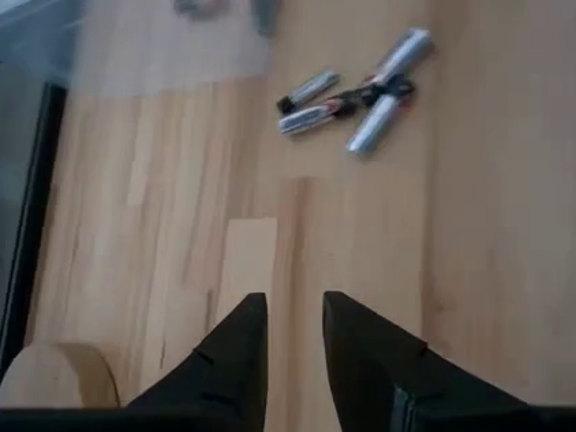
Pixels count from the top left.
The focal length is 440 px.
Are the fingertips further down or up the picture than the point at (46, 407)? up
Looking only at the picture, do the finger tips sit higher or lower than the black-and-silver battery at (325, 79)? lower
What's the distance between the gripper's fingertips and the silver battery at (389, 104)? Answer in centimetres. approx. 18.1 cm
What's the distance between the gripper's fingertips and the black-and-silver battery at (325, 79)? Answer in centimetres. approx. 21.4 cm
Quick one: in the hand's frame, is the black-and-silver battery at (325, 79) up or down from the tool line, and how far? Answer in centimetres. up by 5.3 cm
